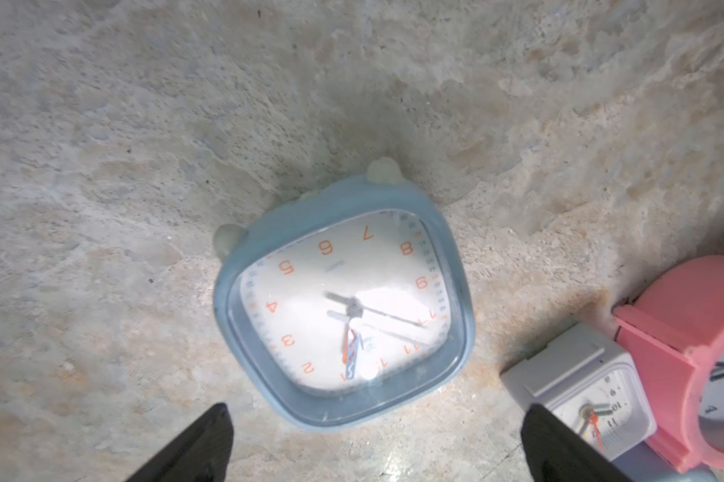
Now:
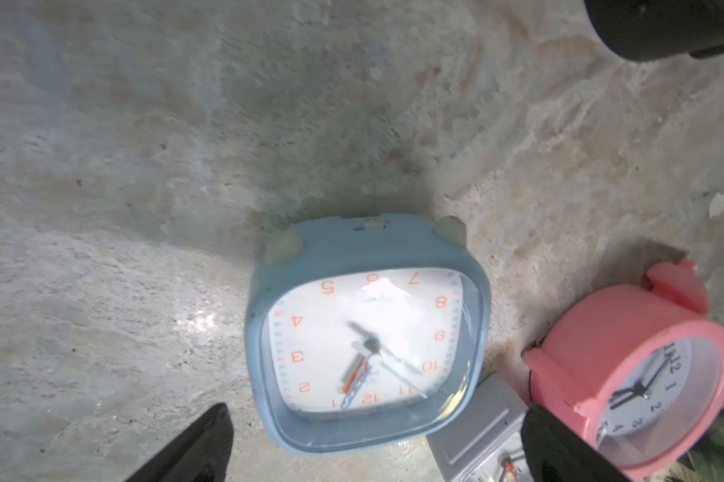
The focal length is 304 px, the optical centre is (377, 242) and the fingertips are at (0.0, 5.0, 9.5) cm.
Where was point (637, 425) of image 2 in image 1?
out of view
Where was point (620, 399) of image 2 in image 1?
[721, 372]
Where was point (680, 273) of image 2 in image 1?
out of view
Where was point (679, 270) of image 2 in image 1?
out of view
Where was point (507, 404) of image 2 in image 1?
[602, 345]
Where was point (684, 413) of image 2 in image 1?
out of view
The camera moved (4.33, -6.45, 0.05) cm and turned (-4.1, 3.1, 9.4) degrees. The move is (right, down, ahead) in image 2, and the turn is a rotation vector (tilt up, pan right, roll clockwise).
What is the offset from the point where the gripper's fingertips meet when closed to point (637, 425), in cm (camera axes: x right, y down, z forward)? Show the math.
In image 1: out of view, so can't triangulate
Depth ≈ 20.0 cm
Right of the camera ≈ 17.3 cm
Down from the camera ≈ 11.3 cm
From the fingertips = (right, down, depth) − fingertips = (17.3, 11.3, 20.0) − (0.0, 5.0, 9.5) = (17.3, 6.3, 10.5) cm
Is that point where the fingertips would close? no
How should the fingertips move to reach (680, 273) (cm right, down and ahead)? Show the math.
In image 1: out of view, so can't triangulate
Depth ≈ 18.4 cm
Right of the camera ≈ 18.5 cm
Down from the camera ≈ 1.7 cm
From the fingertips = (right, down, depth) − fingertips = (18.5, 1.7, 18.4) − (0.0, 5.0, 9.5) = (18.5, -3.3, 8.9) cm
Is that point where the fingertips would close? no
